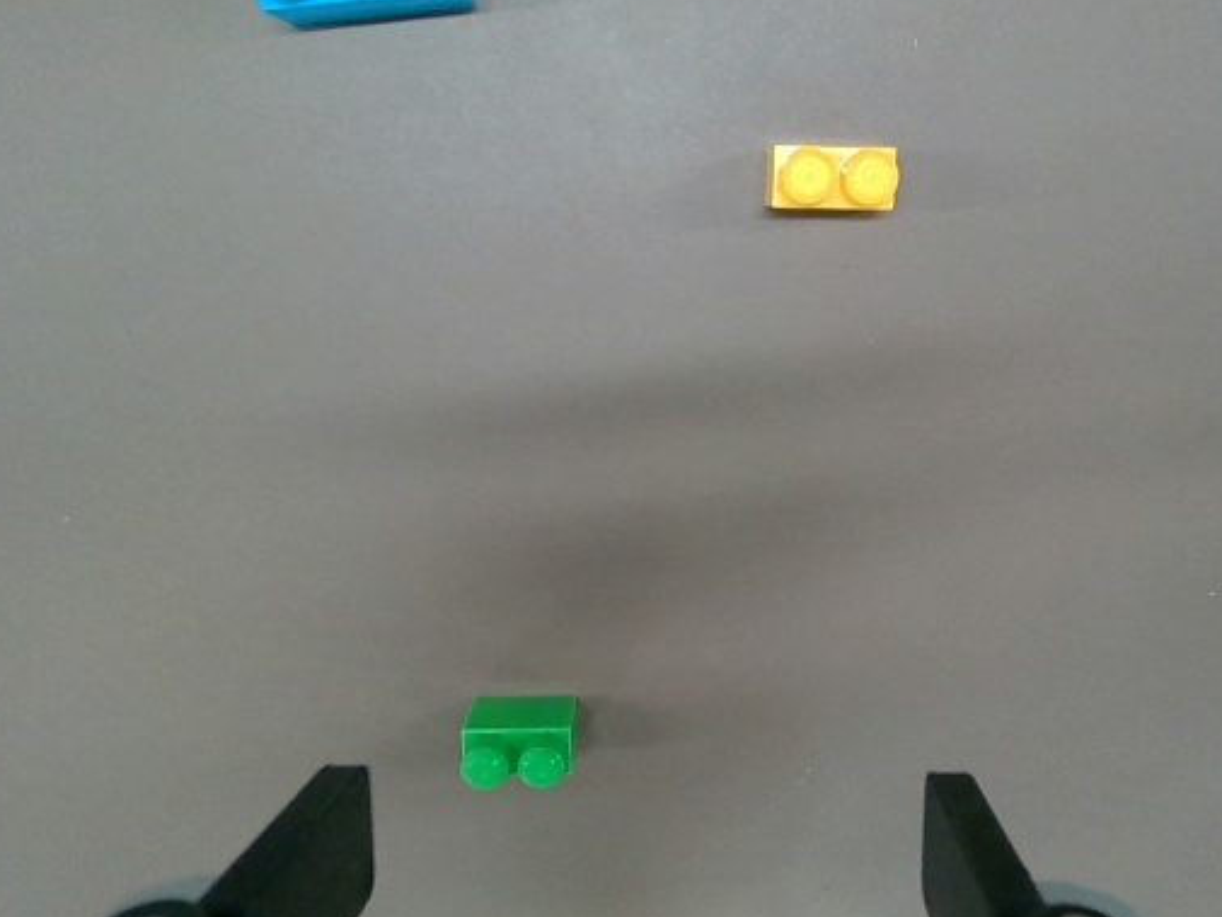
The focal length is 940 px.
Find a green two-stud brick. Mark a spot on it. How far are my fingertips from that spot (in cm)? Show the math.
Where the fingertips would meet: pixel (652, 790), depth ≈ 16.4 cm
Green two-stud brick: pixel (523, 739), depth ≈ 54.4 cm
Forward = object depth - fingertip depth = 54.4 - 16.4 = 38.0 cm
Right of the fingertips ≈ -9.9 cm
Down from the fingertips ≈ 11.4 cm
Straight-line distance = √(forward² + right² + down²) = √(38.0² + (-9.9)² + 11.4²) = 40.9 cm
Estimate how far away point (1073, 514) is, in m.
0.56
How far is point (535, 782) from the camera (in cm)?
54.0
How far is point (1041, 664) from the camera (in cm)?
58.8
